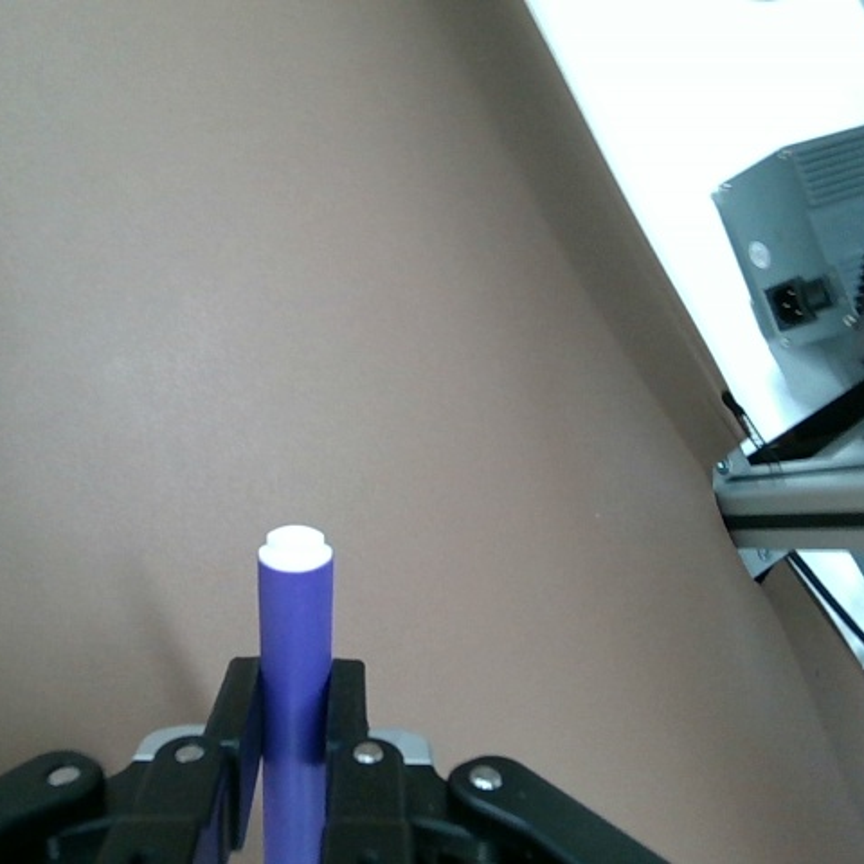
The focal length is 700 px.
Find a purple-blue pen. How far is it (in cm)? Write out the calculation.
Position in the image: (294, 558)
Opposite edges: (263, 694), (324, 694)
Size in the image = 324 − 263 = 61 px
Real size ≈ 1.3 cm
Distance from the camera = focal length × real size / size in the image = 700 × 1.3 / 61 = 14.9 cm
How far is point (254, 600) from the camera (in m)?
0.334
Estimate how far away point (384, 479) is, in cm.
35.9
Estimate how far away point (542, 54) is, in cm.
42.2
